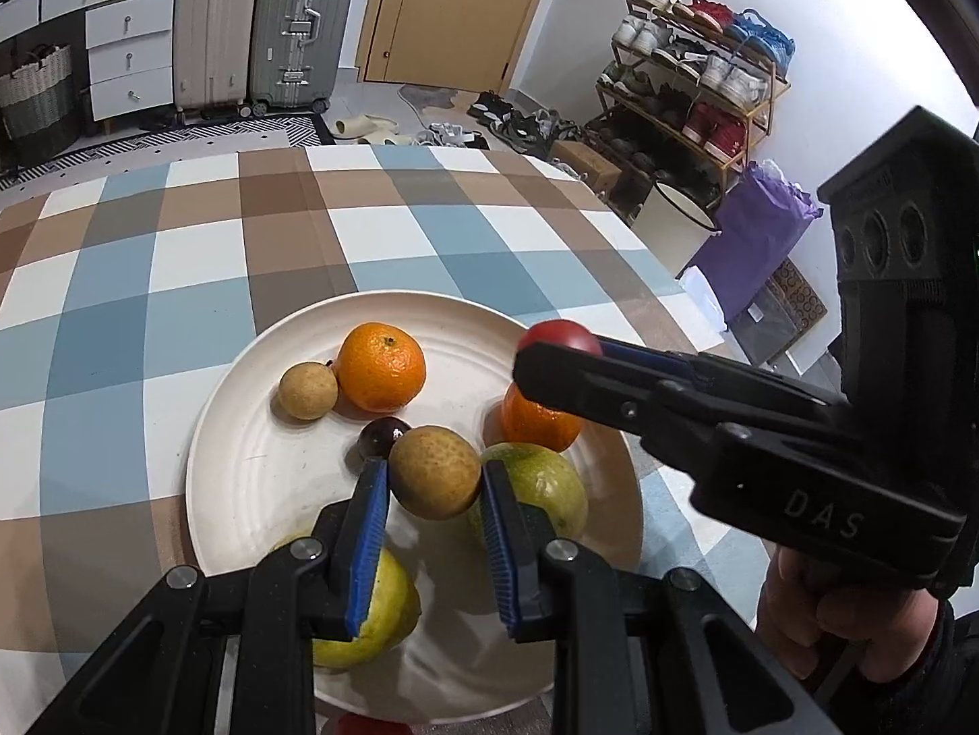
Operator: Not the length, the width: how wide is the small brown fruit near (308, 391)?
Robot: About 3.3 centimetres
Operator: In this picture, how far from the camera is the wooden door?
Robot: About 214.8 centimetres
